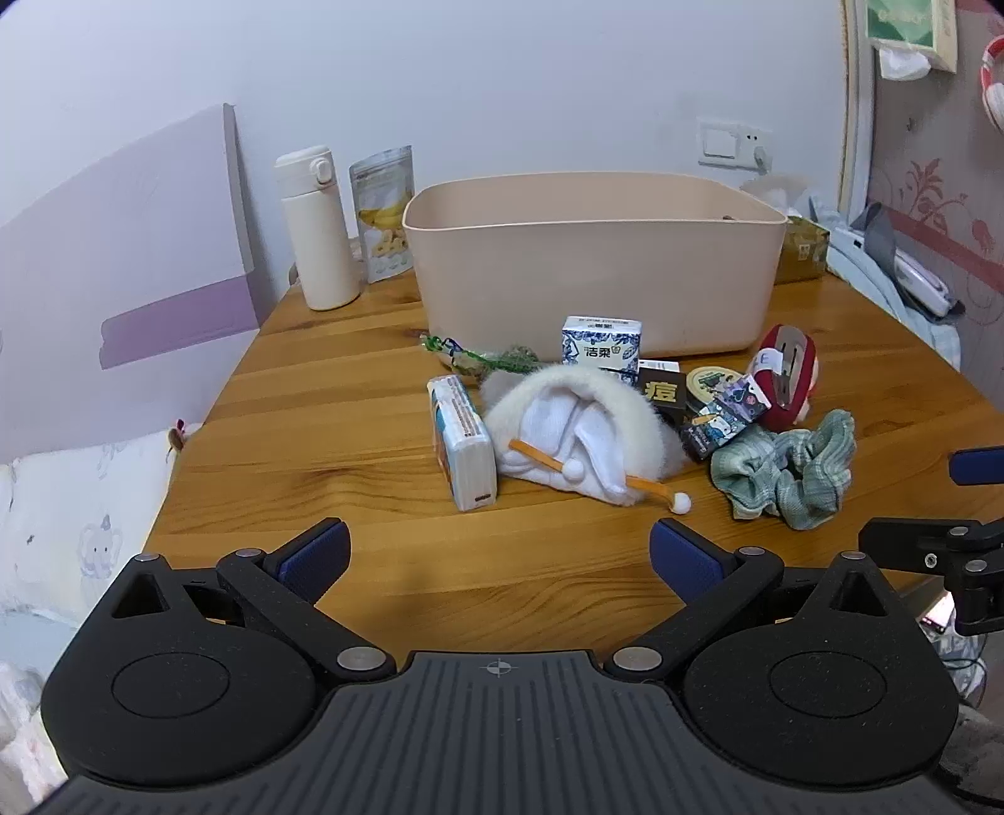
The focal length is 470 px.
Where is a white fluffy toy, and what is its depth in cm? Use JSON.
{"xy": [601, 437], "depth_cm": 24.1}
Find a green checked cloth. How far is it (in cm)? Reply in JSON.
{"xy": [782, 482], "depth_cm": 21.7}
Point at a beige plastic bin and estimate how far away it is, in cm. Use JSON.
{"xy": [510, 252], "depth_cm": 28.8}
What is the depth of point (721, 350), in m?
0.35
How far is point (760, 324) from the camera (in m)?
0.34
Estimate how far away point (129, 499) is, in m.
0.62
